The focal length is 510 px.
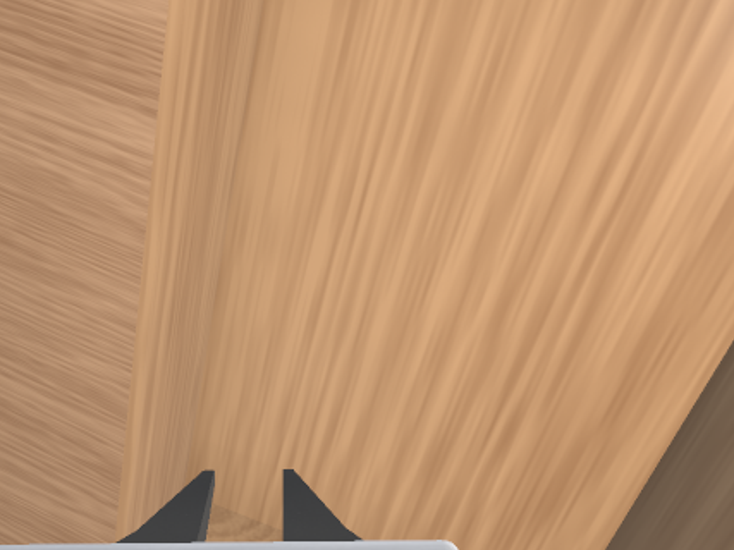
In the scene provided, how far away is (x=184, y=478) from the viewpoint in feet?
0.89

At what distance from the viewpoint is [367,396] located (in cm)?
24.4

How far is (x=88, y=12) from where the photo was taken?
0.680ft

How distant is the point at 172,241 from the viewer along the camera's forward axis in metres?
0.17

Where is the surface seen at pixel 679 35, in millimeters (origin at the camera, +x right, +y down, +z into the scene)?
(100, -79, 190)

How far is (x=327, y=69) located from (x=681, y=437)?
0.675ft

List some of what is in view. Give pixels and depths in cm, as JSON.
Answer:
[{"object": "bin", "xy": [533, 219], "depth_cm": 21.2}]

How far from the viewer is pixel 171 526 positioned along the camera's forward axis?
0.335 feet

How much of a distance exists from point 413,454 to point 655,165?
15.7cm

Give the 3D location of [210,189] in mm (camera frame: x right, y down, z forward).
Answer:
(-63, -34, 195)

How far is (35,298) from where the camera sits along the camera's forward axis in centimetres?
25.4

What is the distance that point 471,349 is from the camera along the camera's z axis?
0.23 metres

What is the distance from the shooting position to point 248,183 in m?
0.22
